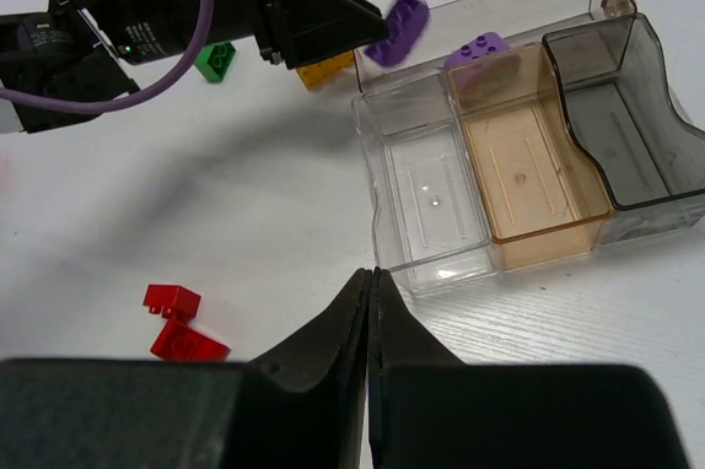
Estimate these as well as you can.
Query: Is the 60mm opening of the gripper too small for the red lego seen at (x=173, y=301)? Yes or no?
Result: No.
Query: In the image, does the red lego seen at (x=173, y=301) appear up or down from the green lego seen at (x=214, y=60)?
Result: down
